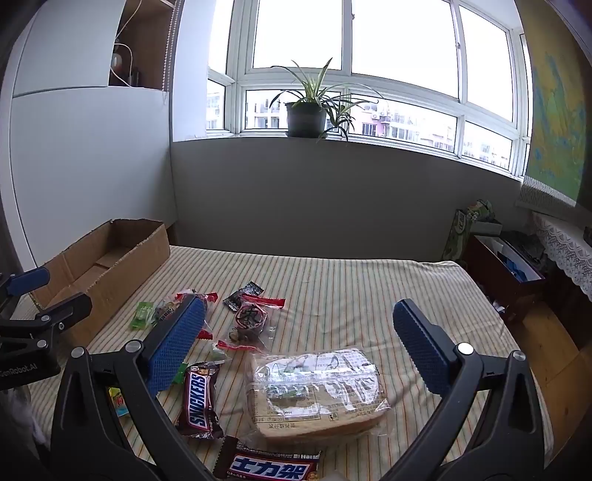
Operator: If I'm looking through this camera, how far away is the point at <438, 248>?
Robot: The z-distance from the camera to the point at <438, 248> is 80cm.
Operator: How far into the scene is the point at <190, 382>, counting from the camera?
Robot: The depth of the point at <190, 382> is 15cm.
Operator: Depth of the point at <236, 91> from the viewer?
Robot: Along the camera's viewing axis, the point at <236, 91> is 121cm out.
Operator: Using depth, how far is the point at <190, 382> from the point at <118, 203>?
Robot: A string stretched from the point at <190, 382> to the point at <118, 203> would measure 57cm.
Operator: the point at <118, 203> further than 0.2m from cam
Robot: yes
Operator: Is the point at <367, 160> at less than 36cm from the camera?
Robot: no
